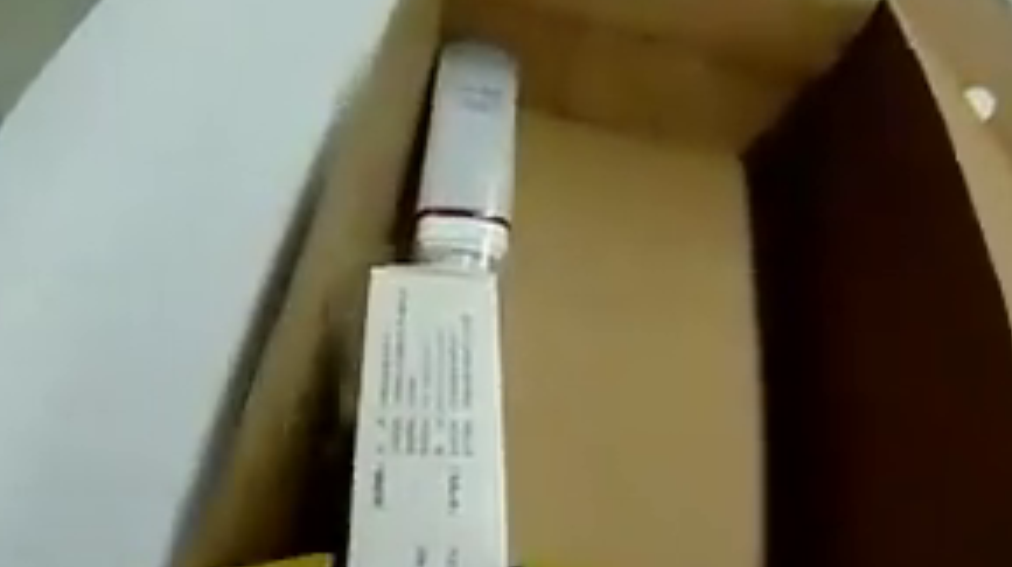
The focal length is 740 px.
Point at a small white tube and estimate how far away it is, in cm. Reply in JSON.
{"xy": [460, 229], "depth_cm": 20.7}
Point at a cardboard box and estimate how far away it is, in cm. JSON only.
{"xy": [803, 351], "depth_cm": 21.0}
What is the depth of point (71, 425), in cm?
19.0
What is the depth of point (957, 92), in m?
0.212
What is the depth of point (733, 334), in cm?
22.4
